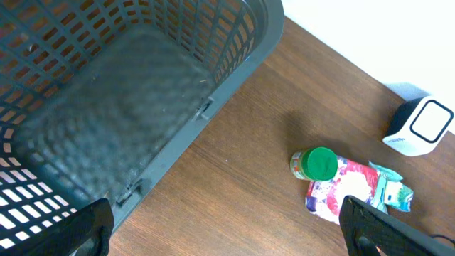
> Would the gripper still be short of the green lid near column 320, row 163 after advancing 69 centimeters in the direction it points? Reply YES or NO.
NO.
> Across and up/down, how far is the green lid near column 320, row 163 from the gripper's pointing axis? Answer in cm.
Right: 17.9 centimeters, down: 18.5 centimeters.
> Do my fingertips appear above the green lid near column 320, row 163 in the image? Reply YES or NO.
NO.
